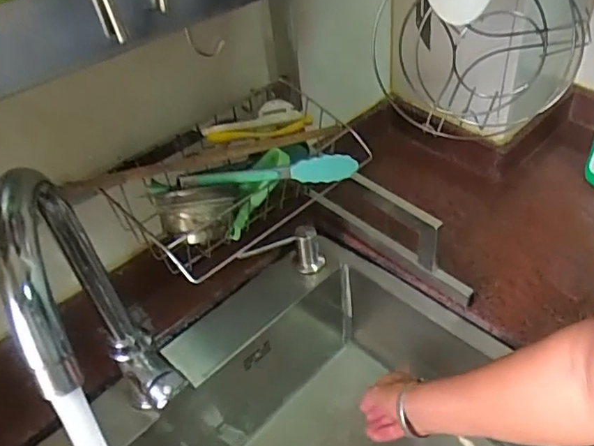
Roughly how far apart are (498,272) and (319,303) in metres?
0.271

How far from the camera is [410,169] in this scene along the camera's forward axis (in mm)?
931

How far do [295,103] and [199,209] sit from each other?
0.197m

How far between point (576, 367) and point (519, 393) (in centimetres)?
6.6

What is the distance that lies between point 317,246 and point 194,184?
25.2 cm

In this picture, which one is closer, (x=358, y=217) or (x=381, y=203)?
(x=381, y=203)

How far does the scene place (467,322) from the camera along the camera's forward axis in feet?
2.150

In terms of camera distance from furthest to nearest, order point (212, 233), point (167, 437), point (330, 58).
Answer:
point (330, 58)
point (167, 437)
point (212, 233)

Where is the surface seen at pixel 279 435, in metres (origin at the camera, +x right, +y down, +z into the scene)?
(-0.019, 0.268, 0.699)

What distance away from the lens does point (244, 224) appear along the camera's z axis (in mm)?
623

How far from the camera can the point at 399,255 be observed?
72.2 centimetres

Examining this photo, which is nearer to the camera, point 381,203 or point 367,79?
point 381,203

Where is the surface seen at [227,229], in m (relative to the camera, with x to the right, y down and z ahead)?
(-0.069, 0.008, 0.595)

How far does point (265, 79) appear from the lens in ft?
2.299

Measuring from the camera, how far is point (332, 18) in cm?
63.5

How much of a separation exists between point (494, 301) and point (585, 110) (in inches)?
16.60

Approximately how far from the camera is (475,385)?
0.486 metres

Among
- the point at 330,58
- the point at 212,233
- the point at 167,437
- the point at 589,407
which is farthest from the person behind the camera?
the point at 330,58

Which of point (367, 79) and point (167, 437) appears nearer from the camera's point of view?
point (167, 437)

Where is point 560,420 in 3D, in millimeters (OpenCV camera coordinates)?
(212, 160, 408)

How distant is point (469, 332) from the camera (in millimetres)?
650

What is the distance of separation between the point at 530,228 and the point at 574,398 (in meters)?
0.451

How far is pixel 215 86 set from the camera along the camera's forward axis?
0.719m
